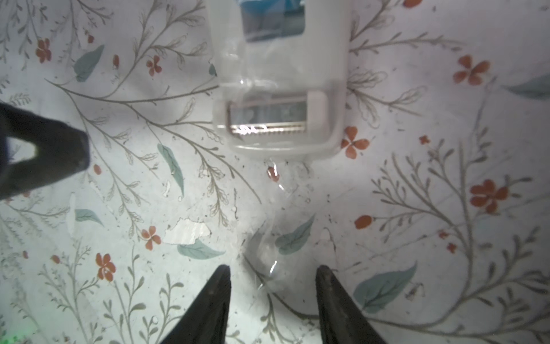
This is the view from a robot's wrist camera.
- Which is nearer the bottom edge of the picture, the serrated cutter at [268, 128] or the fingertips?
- The fingertips are closer to the bottom edge than the serrated cutter at [268, 128].
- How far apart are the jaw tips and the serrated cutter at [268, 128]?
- About 7.1 centimeters from the serrated cutter at [268, 128].
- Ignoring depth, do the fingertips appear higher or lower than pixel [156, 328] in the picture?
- The fingertips are higher in the picture.
